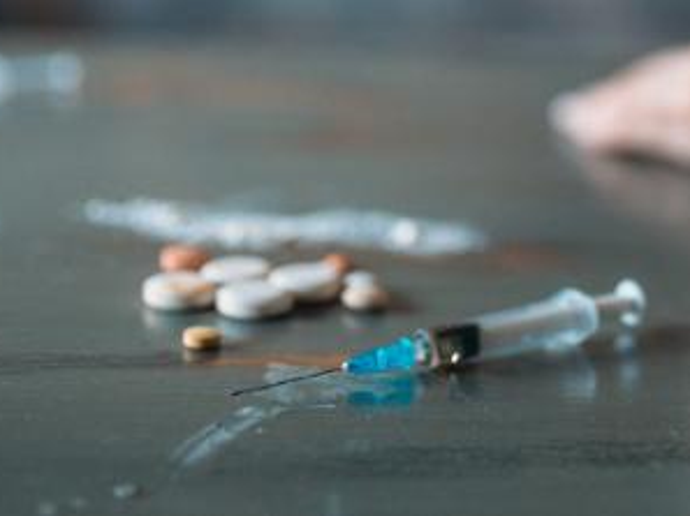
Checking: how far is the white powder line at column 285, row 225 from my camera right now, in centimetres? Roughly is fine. Maybe 68 centimetres.
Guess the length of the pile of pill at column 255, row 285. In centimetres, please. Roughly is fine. I'd say 6 centimetres.
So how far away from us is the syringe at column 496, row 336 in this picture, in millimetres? About 557 millimetres.
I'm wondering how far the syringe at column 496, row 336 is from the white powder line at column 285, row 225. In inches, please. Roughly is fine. It comes to 5 inches.
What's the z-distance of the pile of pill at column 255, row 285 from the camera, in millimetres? It's roughly 582 millimetres from the lens.
